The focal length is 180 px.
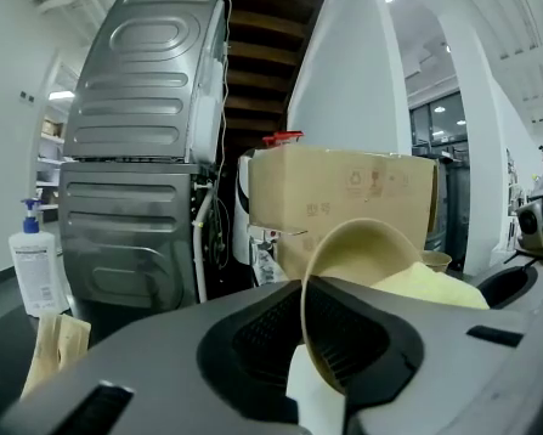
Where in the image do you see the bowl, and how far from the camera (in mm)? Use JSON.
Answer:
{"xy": [371, 242], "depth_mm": 136}

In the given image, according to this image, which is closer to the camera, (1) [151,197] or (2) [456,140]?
(1) [151,197]

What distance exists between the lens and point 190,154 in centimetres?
54.6

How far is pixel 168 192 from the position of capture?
0.525 metres

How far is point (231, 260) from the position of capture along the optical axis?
1.367 meters

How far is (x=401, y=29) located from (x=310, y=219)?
5039 millimetres

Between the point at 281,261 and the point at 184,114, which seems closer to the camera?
the point at 281,261

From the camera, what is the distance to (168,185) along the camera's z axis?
0.521 m

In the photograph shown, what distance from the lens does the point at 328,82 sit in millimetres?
1085

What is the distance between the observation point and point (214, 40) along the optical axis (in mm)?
506

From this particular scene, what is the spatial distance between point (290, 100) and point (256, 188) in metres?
1.645

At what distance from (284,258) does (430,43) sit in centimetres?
546.6

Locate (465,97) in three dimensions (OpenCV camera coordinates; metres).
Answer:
(1.329, -0.789, 0.657)

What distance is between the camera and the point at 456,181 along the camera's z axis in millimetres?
940

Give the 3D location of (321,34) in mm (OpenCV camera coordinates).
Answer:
(371, -1587, 1079)

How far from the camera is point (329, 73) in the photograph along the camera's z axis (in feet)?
3.454

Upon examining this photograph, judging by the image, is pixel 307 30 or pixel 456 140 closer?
pixel 307 30

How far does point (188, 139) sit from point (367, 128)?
0.819 m
